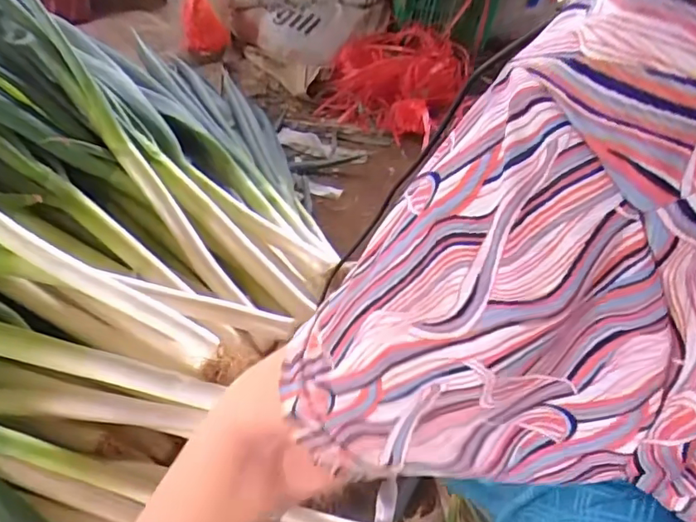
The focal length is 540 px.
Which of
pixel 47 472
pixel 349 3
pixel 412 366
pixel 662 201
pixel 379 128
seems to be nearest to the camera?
pixel 662 201

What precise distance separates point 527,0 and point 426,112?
434 millimetres

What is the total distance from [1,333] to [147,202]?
0.266 m

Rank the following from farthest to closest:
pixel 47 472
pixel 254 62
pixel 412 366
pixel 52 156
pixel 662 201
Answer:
pixel 254 62 > pixel 52 156 > pixel 47 472 > pixel 412 366 > pixel 662 201

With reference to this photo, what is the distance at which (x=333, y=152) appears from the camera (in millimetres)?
1342

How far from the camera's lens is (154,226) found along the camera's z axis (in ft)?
2.500

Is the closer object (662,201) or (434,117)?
(662,201)

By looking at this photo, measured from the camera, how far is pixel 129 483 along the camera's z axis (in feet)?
1.781

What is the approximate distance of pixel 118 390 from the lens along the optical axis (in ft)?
1.917

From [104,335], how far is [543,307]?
56.1 cm

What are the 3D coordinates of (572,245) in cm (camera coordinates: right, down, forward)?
(7.4, -0.5, 17.8)

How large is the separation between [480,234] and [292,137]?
1223mm

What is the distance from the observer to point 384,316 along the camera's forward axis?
24.2 centimetres

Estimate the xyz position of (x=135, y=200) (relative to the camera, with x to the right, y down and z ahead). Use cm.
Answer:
(-29.7, -8.5, 75.7)

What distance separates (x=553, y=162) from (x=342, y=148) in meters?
1.208

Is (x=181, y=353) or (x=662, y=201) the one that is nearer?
(x=662, y=201)

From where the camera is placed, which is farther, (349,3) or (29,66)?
(349,3)

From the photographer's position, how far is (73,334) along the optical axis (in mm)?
635

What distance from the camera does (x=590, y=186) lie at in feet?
0.552

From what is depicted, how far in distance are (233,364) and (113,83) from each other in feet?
1.980

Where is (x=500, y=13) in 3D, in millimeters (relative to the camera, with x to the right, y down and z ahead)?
(414, -674, 1479)

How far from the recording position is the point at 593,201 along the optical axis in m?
0.169

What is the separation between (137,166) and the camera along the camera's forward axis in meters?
0.754
